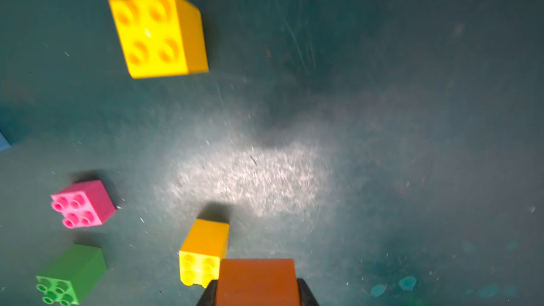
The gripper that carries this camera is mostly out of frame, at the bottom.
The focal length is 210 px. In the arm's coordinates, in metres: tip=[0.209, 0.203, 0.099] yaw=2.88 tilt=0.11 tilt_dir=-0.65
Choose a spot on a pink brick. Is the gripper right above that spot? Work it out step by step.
Pink brick: at (84, 205)
Spot straight below the gripper: (251, 293)
Error right in the picture: about -0.149 m
Error up in the picture: about -0.008 m (as if seen from straight overhead; perspective puts the point's pixel above the landing spot)
Picture right, in the arm's axes = (cos(yaw), sin(yaw)) = (cos(2.88), sin(2.88)) = (-0.966, 0.259)
Picture up, in the arm's axes = (-sin(yaw), cos(yaw)) = (-0.259, -0.966)
Move = error right * picture right + error up * picture up = -0.149 * (-0.966, 0.259) + (-0.008) * (-0.259, -0.966) = (0.146, -0.031) m
Goal = tip + move = (0.209, 0.203) + (0.146, -0.031) = (0.355, 0.172) m
Distance to move = sqrt(0.146^2 + (-0.031)^2) = 0.149 m
Lined up (within 0.02 m)? 0.149 >= 0.02, so no
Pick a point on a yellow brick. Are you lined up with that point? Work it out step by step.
Yellow brick: at (204, 249)
Spot straight below the gripper: (251, 293)
Error right in the picture: about -0.044 m
Error up in the picture: about -0.033 m (as if seen from straight overhead; perspective puts the point's pixel above the landing spot)
Picture right, in the arm's axes = (cos(yaw), sin(yaw)) = (cos(2.88), sin(2.88)) = (-0.966, 0.259)
Picture up, in the arm's axes = (-sin(yaw), cos(yaw)) = (-0.259, -0.966)
Move = error right * picture right + error up * picture up = -0.044 * (-0.966, 0.259) + (-0.033) * (-0.259, -0.966) = (0.051, 0.020) m
Goal = tip + move = (0.209, 0.203) + (0.051, 0.020) = (0.260, 0.223) m
Distance to move = sqrt(0.051^2 + 0.020^2) = 0.055 m
Lined up (within 0.02 m)? 0.055 >= 0.02, so no
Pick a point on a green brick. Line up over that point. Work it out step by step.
Green brick: at (72, 276)
Spot straight below the gripper: (251, 293)
Error right in the picture: about -0.173 m
Error up in the picture: about -0.073 m (as if seen from straight overhead; perspective puts the point's pixel above the landing spot)
Picture right, in the arm's axes = (cos(yaw), sin(yaw)) = (cos(2.88), sin(2.88)) = (-0.966, 0.259)
Picture up, in the arm's axes = (-sin(yaw), cos(yaw)) = (-0.259, -0.966)
Move = error right * picture right + error up * picture up = -0.173 * (-0.966, 0.259) + (-0.073) * (-0.259, -0.966) = (0.186, 0.026) m
Goal = tip + move = (0.209, 0.203) + (0.186, 0.026) = (0.395, 0.229) m
Distance to move = sqrt(0.186^2 + 0.026^2) = 0.188 m
Lined up before moving (within 0.02 m)? 0.188 >= 0.02, so no
